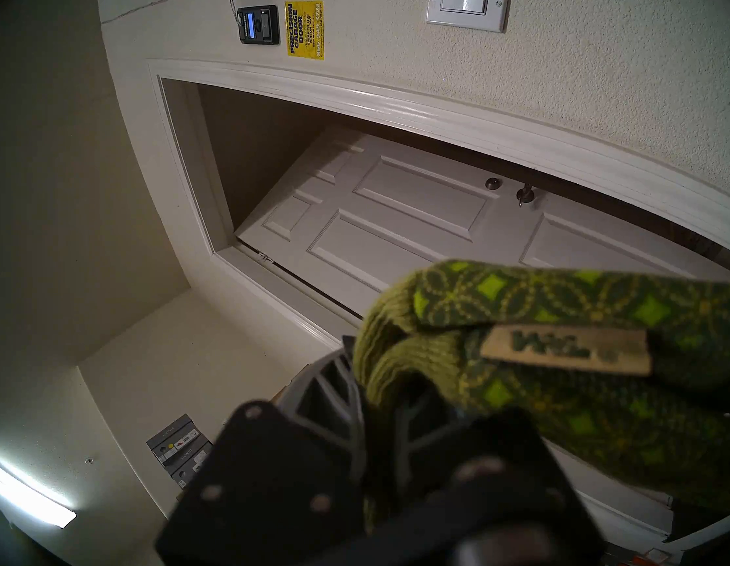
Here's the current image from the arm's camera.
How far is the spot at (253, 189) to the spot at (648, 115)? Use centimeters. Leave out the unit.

157.4

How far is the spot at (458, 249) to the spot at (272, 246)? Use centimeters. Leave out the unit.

81.4

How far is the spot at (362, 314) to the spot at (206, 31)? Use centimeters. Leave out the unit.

98.2

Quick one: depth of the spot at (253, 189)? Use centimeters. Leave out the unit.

156.1

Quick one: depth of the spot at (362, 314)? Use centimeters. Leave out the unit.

119.0

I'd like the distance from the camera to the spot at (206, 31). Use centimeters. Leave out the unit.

68.0

